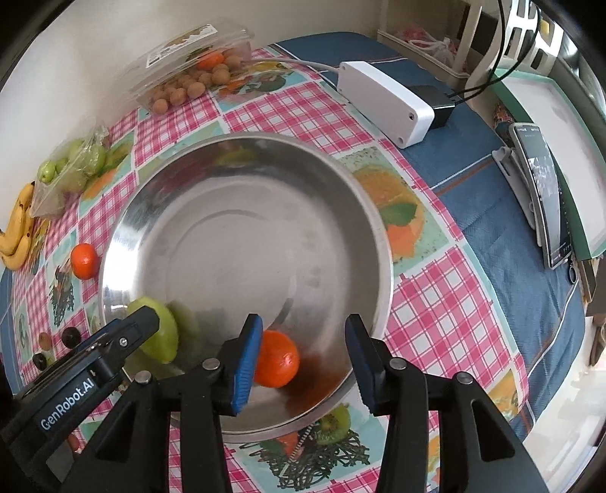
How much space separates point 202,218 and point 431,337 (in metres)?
0.209

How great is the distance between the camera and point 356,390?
0.142 metres

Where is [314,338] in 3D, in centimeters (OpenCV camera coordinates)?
(0.9, 5.4, 15.5)

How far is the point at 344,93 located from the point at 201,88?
19.4cm

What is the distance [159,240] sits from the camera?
185mm

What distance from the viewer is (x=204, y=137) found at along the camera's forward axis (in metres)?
0.213

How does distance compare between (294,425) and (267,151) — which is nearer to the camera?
(294,425)

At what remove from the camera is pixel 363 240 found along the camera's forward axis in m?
0.150

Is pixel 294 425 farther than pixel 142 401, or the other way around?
pixel 294 425

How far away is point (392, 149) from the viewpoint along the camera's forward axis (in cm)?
19.5

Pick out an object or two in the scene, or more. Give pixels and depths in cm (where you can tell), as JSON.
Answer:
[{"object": "white box", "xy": [386, 102], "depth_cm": 17.2}, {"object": "phone", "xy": [542, 193]}, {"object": "orange", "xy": [277, 357], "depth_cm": 12.9}]

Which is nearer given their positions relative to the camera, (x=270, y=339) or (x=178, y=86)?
(x=270, y=339)

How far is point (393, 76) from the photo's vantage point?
23.4cm

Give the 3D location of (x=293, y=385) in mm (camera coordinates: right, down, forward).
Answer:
(-6, 85, 141)

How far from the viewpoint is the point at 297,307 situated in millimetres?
162

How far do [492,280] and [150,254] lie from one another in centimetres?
30.9

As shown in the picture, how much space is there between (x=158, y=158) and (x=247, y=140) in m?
0.130

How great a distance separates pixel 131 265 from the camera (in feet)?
0.576
